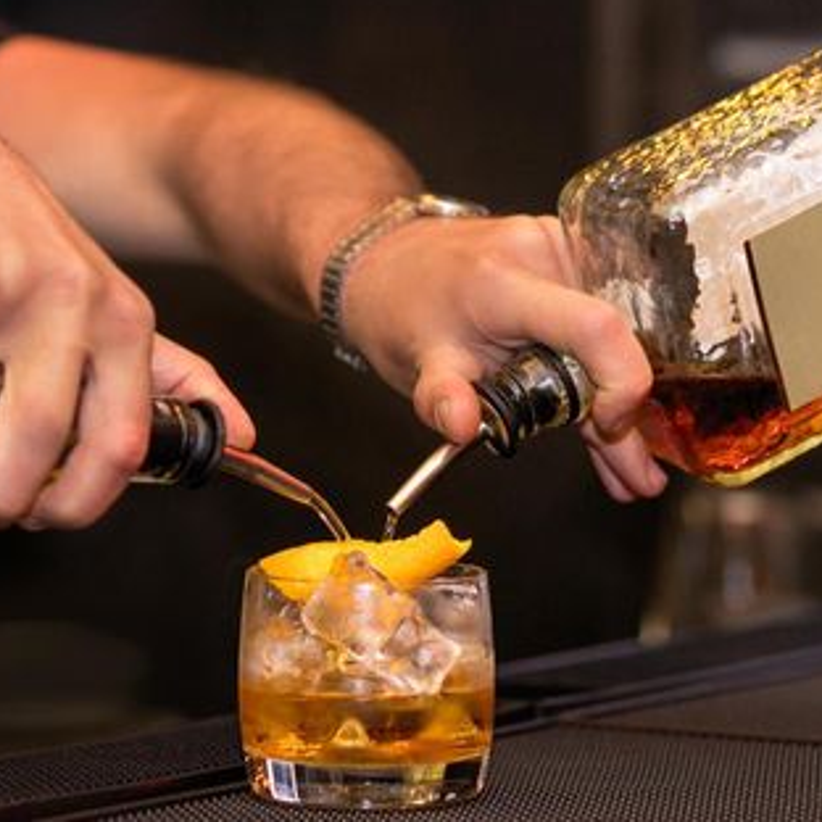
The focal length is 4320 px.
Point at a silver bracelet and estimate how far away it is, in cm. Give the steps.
Position in the image: (362, 246)
Edges: (320, 328), (425, 193)
Size in the image = sqrt((425 - 320)**2 + (328 - 193)**2) = 171 px
True size ~ 6.7 cm
Distance = focal length * true size / size in the image = 4320 * 6.7 / 171 = 169.3 cm
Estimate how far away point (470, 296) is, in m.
1.536
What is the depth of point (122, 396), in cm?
135.0
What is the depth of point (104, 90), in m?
2.070
